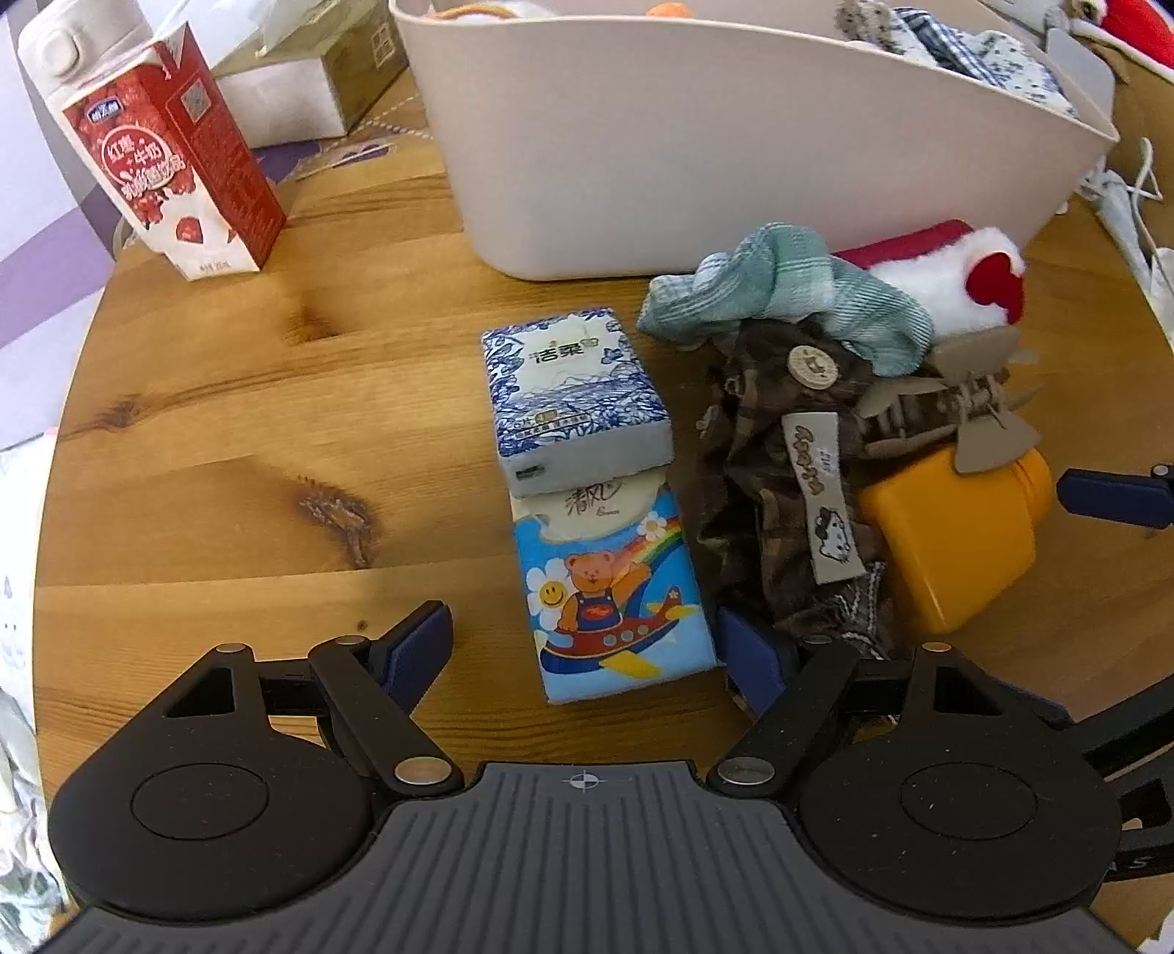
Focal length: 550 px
I need the width of the tissue box at (580, 415).
[a] 0.094 metres
[b] 0.040 metres
[c] 0.026 metres
[d] 0.061 metres
[b] 0.040 metres
Camera-to-tissue box at (580, 415) range?
[a] 0.131 metres
[b] 0.062 metres
[a] 0.131 metres
